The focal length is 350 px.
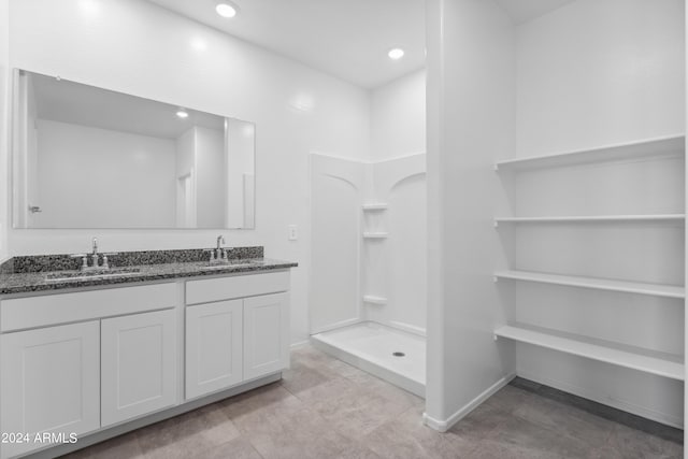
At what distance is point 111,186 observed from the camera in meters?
2.29

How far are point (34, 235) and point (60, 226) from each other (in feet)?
0.43

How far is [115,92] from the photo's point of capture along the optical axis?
2.28 metres

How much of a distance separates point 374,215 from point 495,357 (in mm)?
1835

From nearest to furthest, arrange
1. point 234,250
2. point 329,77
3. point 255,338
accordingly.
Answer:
point 255,338, point 234,250, point 329,77

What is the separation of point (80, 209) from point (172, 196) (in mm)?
546

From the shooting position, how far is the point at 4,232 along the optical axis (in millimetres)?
1923

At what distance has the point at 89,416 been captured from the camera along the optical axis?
1731 mm

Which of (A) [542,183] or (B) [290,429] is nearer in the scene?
(B) [290,429]

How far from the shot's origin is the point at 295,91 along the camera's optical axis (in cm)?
324

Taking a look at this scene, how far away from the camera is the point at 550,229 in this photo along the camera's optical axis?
2506mm

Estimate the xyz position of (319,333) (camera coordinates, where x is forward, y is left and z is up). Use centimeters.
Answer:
(338, 23, -101)

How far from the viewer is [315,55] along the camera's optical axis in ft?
10.3

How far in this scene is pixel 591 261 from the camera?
2328mm

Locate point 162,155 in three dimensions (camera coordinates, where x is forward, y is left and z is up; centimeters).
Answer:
(250, 130, 53)

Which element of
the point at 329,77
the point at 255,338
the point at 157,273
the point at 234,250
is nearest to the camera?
the point at 157,273

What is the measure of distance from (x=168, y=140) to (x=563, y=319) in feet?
10.1

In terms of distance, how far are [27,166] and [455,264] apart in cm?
256

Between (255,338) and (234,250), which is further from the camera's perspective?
(234,250)

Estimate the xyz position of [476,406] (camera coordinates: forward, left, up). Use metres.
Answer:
(2.25, -0.86, -1.14)

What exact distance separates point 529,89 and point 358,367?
8.24ft

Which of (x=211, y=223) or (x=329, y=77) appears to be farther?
(x=329, y=77)

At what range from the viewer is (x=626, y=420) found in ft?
6.76
